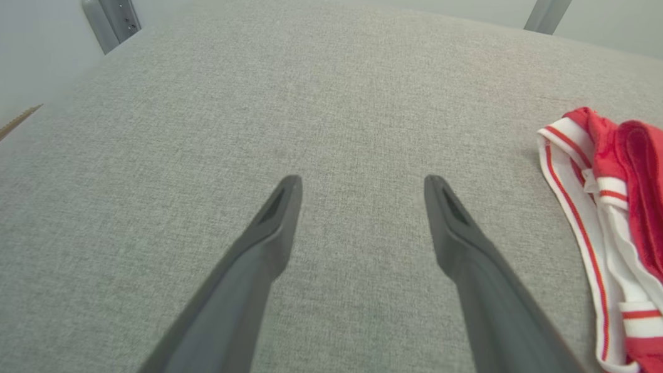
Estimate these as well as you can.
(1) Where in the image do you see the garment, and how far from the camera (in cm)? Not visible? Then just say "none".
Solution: 642,247, 14.9 cm
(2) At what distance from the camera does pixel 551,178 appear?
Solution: 19.8 cm
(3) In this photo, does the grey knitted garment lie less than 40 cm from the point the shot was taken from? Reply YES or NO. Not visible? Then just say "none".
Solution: none
